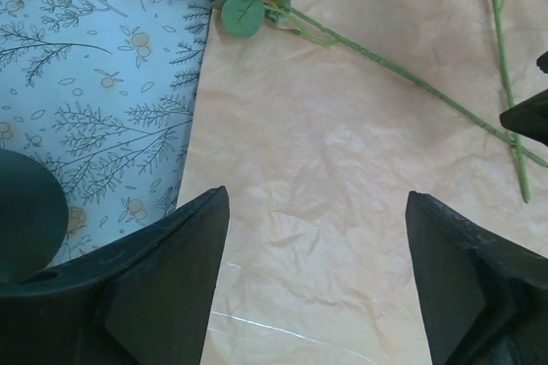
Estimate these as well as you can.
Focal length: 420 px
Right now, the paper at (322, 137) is 19.7 cm from the gripper tips.
